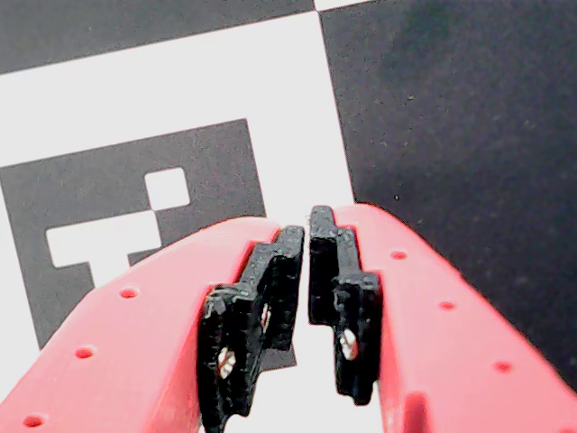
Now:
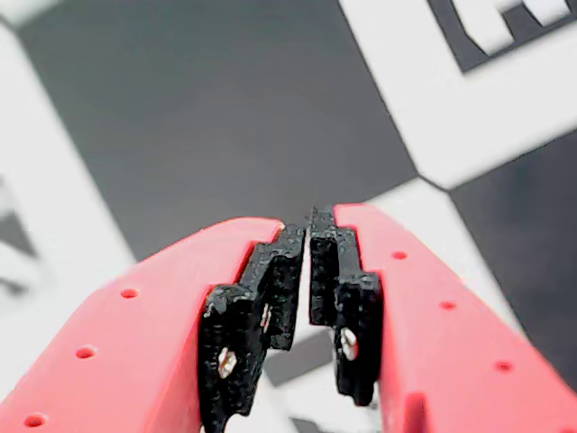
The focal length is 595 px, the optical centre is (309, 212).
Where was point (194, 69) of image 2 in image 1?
out of view
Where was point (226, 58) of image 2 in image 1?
out of view
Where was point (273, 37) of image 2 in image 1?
out of view
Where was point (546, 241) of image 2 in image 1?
[503, 99]
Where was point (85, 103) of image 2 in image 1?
out of view
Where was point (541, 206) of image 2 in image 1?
[506, 49]
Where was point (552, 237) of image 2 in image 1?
[511, 95]
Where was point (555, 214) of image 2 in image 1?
[523, 64]
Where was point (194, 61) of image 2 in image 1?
out of view
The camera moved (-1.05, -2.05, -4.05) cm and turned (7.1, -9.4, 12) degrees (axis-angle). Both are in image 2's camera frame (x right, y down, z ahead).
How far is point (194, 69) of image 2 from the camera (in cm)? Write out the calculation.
Same point in image 1: out of view, so can't triangulate
Depth by eye ≈ 15.2 cm
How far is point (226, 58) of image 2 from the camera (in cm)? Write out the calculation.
Same point in image 1: out of view, so can't triangulate
Depth by eye ≈ 15.0 cm
